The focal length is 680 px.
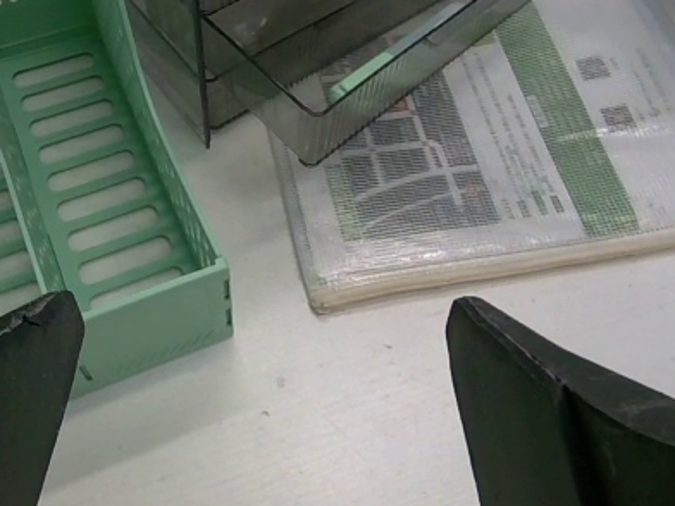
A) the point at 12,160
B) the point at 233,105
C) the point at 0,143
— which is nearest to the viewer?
the point at 0,143

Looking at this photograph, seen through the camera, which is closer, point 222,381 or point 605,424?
point 605,424

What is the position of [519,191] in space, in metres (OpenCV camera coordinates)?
(0.120, -0.041, 0.458)

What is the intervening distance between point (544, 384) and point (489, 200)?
36.6 cm

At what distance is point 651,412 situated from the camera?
0.085 meters

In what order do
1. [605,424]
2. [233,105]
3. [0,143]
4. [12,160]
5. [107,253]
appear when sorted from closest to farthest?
[605,424] → [0,143] → [12,160] → [107,253] → [233,105]

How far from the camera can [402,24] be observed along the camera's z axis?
518 mm

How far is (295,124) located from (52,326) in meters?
0.250

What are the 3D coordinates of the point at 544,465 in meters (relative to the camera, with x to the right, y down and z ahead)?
(0.029, 0.030, 0.097)

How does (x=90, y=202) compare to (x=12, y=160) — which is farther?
(x=90, y=202)

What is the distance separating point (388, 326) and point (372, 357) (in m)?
0.022

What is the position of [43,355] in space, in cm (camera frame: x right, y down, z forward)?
(-5.7, 2.0, 12.8)

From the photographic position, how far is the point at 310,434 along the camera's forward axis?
14.54 inches

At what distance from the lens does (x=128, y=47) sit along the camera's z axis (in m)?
0.347

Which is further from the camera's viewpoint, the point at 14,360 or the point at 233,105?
the point at 233,105

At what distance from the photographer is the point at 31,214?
1.193 feet

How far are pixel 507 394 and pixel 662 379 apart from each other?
34.0 cm

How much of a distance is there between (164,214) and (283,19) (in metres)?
0.142

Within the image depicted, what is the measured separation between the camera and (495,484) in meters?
0.120

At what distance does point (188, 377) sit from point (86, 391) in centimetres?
5.5

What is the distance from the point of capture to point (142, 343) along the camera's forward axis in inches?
13.27

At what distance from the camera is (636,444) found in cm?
7.4

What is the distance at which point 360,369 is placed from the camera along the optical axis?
1.279ft
